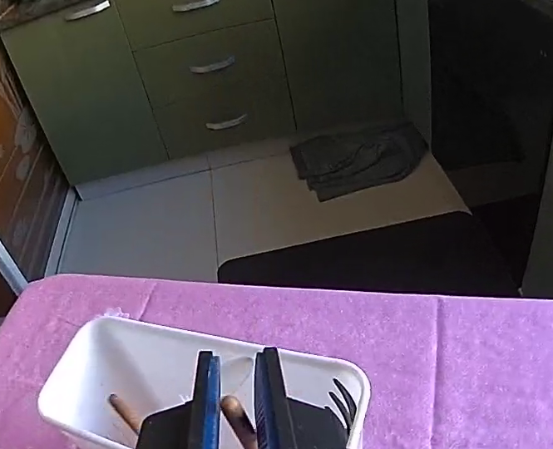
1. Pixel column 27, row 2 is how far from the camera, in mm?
1437 millimeters
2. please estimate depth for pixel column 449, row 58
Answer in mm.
1270 millimeters
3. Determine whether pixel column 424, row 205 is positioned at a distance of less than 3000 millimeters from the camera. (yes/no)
yes
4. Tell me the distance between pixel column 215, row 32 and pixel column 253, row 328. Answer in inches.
52.4 inches
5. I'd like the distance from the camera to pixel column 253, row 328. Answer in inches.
16.8 inches
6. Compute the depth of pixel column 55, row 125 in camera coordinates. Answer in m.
1.674 meters
